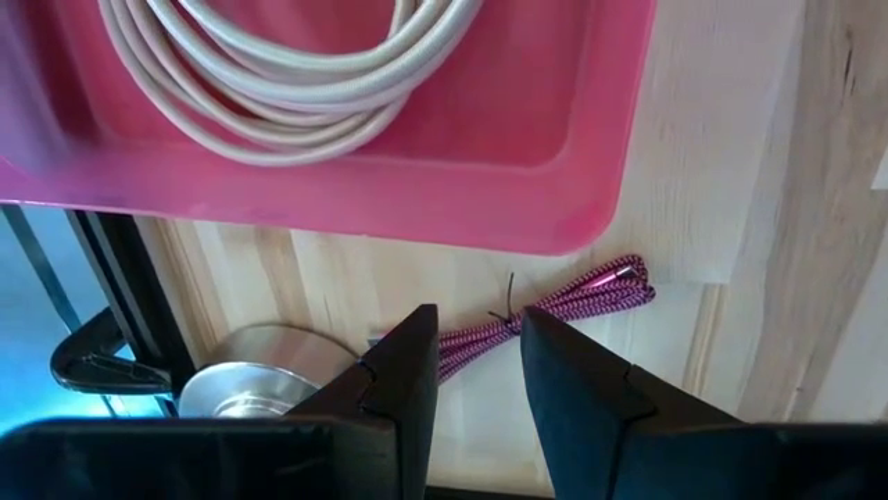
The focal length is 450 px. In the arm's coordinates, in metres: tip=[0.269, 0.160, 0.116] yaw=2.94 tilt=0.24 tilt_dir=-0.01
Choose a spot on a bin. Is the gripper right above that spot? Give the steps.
Bin: pixel (418, 181)
Going straight down, the gripper lands at: (511, 253)
Error right in the image ≈ -0.047 m
Error up in the image ≈ 0.012 m
Image right, in the arm's axes = (cos(yaw), sin(yaw)) = (cos(2.94), sin(2.94)) = (-0.980, 0.200)
Image up, in the arm's axes = (-sin(yaw), cos(yaw)) = (-0.200, -0.980)
Move = error right * image right + error up * image up = -0.047 * (-0.980, 0.200) + 0.012 * (-0.200, -0.980) = (0.044, -0.021) m
Target = tip + move = (0.269, 0.160) + (0.044, -0.021) = (0.313, 0.139) m
Length of the move = sqrt(0.044^2 + (-0.021)^2) = 0.049 m
Lined up (within 0.02 m)? 0.049 >= 0.02, so no
